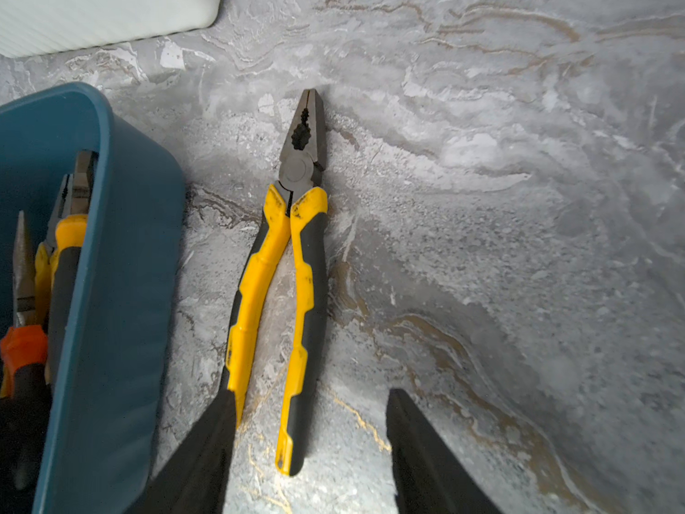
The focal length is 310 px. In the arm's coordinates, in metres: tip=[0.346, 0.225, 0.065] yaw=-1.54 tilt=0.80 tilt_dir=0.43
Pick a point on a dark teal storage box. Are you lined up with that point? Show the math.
Dark teal storage box: at (17, 157)
Where the gripper would land, going straight down: (358, 380)
Gap right in the picture ≈ -0.241 m
Gap up in the picture ≈ 0.130 m
Picture right, in the arm's axes = (cos(yaw), sin(yaw)) = (cos(-1.54), sin(-1.54)) = (0.031, -1.000)
Picture up, in the arm's axes = (-sin(yaw), cos(yaw)) = (1.000, 0.031)
Move = gap right * picture right + gap up * picture up = -0.241 * (0.031, -1.000) + 0.130 * (1.000, 0.031) = (0.123, 0.245) m
Target = tip + move = (0.346, 0.225) + (0.123, 0.245) = (0.469, 0.470) m
Length of the move = sqrt(0.123^2 + 0.245^2) = 0.274 m
Lined up (within 0.02 m)? 0.274 >= 0.02, so no
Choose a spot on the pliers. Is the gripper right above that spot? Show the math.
Pliers: at (295, 205)
Where the gripper would land, going straight down: (358, 380)
Gap right in the picture ≈ -0.026 m
Gap up in the picture ≈ 0.077 m
Picture right, in the arm's axes = (cos(yaw), sin(yaw)) = (cos(-1.54), sin(-1.54)) = (0.031, -1.000)
Picture up, in the arm's axes = (-sin(yaw), cos(yaw)) = (1.000, 0.031)
Move = gap right * picture right + gap up * picture up = -0.026 * (0.031, -1.000) + 0.077 * (1.000, 0.031) = (0.076, 0.028) m
Target = tip + move = (0.346, 0.225) + (0.076, 0.028) = (0.422, 0.253) m
Length of the move = sqrt(0.076^2 + 0.028^2) = 0.081 m
Lined up (within 0.02 m)? 0.081 >= 0.02, so no
